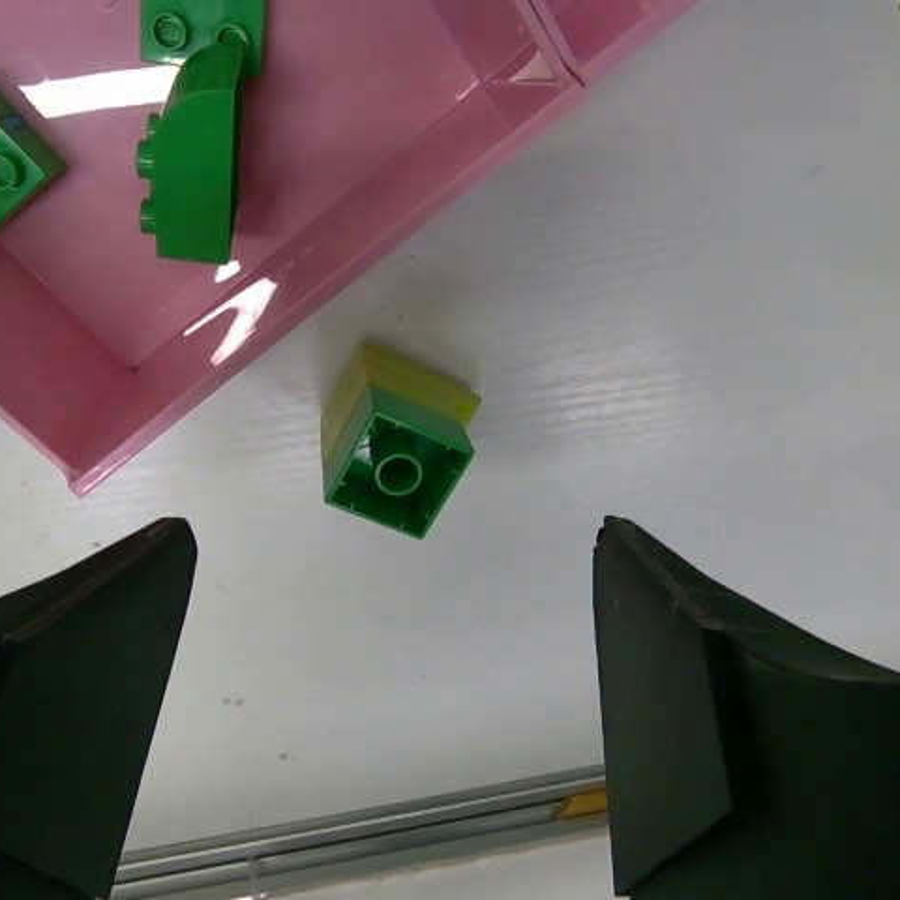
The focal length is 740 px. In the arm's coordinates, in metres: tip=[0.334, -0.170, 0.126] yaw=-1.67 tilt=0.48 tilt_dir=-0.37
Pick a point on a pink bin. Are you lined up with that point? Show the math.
Pink bin: pixel (389, 102)
Where the gripper would land: (344, 421)
Offset right in the picture ≈ 0.017 m
Offset up in the picture ≈ 0.083 m
Picture right, in the arm's axes = (cos(yaw), sin(yaw)) = (cos(-1.67), sin(-1.67)) = (-0.099, -0.995)
Picture up, in the arm's axes = (-sin(yaw), cos(yaw)) = (0.995, -0.099)
Move = offset right × picture right + offset up × picture up = 0.017 × (-0.099, -0.995) + 0.083 × (0.995, -0.099) = (0.081, -0.025) m
Target = tip + move = (0.334, -0.170) + (0.081, -0.025) = (0.415, -0.195) m
Distance to move = √(0.081² + (-0.025)²) = 0.085 m
Lined up (within 0.02 m)? 0.085 ≥ 0.02, so no
